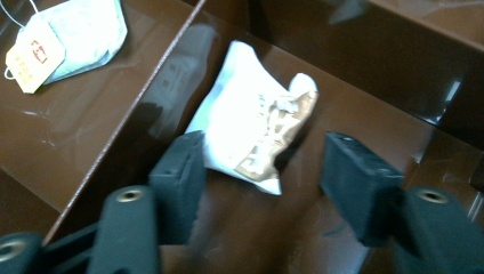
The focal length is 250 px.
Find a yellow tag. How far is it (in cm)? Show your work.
Location: (35, 55)
Edges: (13, 77), (54, 33)
Span in pixels = sqrt((54 - 13)^2 + (77 - 33)^2) = 60 px
Real span ≈ 3.2 cm
Depth = focal length * real span / span in pixels = 250 * 3.2 / 60 = 13.3 cm
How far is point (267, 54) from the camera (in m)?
0.120
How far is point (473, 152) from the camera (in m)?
0.105
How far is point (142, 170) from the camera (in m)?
0.088
